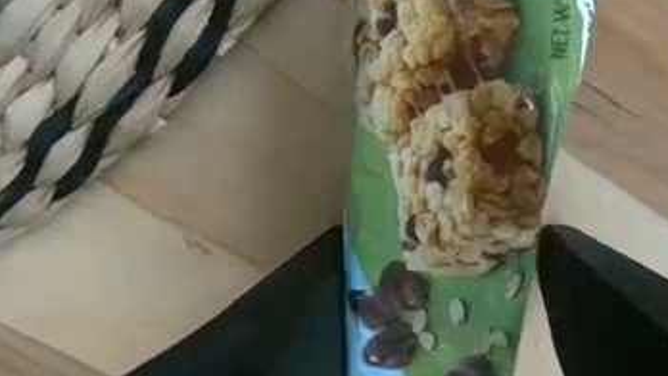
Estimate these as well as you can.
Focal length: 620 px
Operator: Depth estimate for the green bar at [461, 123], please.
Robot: 3.2 inches.
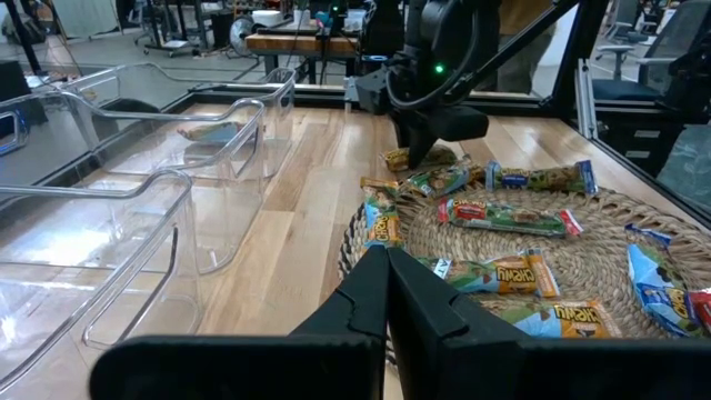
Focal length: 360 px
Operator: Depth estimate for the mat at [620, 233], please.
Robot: 14.3 inches.
